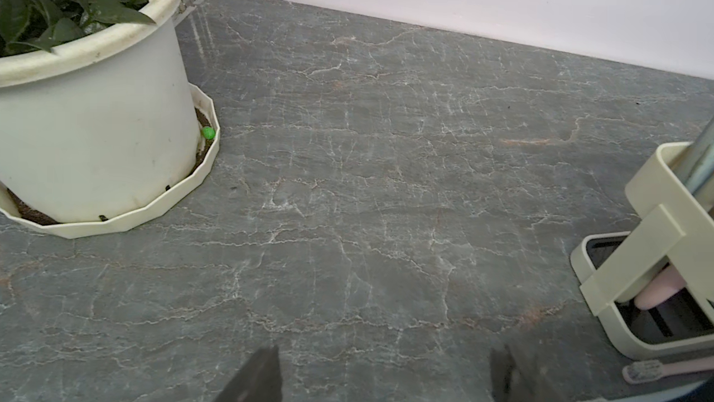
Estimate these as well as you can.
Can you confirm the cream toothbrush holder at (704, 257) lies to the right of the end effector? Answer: Yes
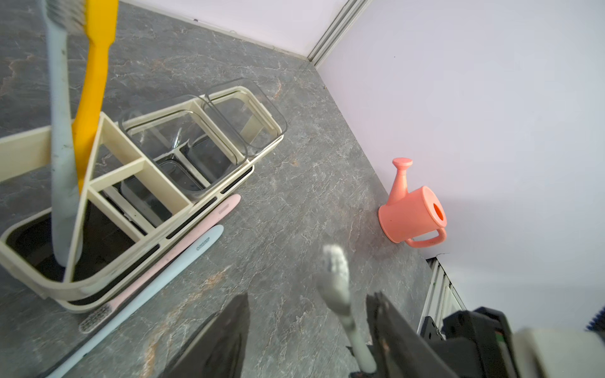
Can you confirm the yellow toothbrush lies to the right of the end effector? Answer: No
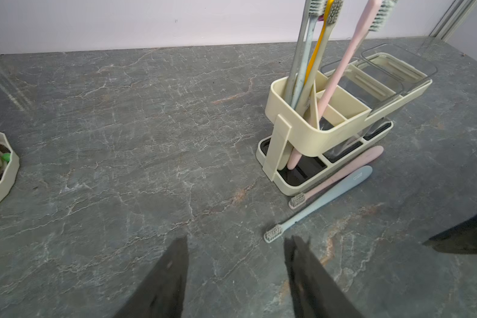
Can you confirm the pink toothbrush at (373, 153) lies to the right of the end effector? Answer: Yes
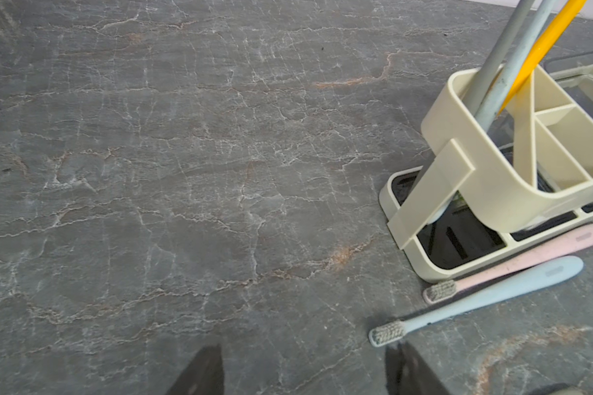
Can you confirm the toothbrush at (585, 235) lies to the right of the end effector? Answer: Yes
